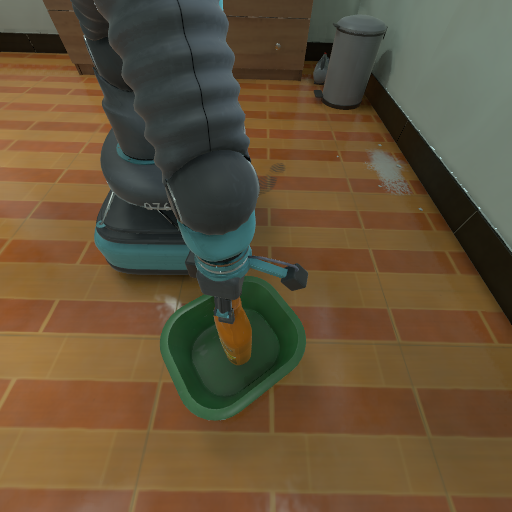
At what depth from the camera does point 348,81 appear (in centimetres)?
135.2

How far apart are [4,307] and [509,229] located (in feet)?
4.82

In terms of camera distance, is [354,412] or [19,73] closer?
[354,412]

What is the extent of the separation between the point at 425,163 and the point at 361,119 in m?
0.55

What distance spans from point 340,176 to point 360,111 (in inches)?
27.16

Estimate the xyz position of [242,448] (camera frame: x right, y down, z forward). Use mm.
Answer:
(-29, 410, 518)

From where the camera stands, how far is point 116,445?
51.5 centimetres

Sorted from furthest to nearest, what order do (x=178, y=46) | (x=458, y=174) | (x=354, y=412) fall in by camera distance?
(x=458, y=174) > (x=354, y=412) > (x=178, y=46)

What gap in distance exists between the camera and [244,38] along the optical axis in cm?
151.3

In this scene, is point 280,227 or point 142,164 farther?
point 280,227

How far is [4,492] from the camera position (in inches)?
18.48

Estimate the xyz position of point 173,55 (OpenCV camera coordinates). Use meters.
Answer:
(-0.048, -0.116, 0.140)

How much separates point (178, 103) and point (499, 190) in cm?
99.0

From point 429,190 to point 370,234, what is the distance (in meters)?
0.39

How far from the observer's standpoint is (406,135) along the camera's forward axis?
1171 millimetres

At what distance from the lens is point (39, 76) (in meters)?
1.65

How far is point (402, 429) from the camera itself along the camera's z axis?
0.54 metres

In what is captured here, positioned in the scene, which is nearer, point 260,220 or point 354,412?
point 354,412

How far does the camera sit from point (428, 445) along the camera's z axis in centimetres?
52.9

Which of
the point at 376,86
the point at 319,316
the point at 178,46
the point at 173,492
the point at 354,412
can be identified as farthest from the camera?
the point at 376,86

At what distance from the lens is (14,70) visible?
66.98 inches

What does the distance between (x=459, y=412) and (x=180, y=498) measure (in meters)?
0.64

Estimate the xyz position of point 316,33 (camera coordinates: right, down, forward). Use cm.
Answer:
(45.9, -168.7, 184.4)
